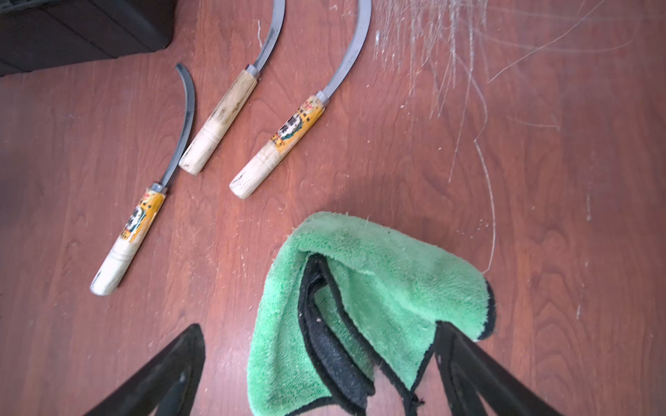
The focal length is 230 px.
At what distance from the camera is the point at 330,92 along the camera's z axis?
249 mm

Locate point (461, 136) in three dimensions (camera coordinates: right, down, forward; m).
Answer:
(0.135, -0.061, 0.224)

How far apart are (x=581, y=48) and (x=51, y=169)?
2.113 ft

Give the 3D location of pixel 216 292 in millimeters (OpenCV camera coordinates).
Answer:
(-114, 90, 256)

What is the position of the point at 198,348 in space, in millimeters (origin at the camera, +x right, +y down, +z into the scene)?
(-46, 50, 87)

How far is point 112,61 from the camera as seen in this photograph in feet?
1.11

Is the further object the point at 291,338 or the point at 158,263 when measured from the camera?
the point at 158,263

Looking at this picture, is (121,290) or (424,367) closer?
(424,367)

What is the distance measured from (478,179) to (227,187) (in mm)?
260

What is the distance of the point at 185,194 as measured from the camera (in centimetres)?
28.1

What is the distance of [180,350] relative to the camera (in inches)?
3.03

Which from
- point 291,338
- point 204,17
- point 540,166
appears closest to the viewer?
point 291,338

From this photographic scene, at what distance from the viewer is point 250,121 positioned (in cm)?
27.6

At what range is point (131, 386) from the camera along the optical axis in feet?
0.20

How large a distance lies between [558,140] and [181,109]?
405 mm

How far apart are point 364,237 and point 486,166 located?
14.8 cm

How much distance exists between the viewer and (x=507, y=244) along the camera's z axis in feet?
0.67

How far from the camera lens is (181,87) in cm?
30.4

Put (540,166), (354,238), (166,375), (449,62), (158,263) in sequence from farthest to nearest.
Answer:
1. (158,263)
2. (449,62)
3. (540,166)
4. (354,238)
5. (166,375)

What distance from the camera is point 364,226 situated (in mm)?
169

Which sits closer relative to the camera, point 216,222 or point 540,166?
point 540,166

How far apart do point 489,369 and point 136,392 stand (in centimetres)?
9.6

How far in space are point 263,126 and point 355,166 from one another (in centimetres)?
11.6
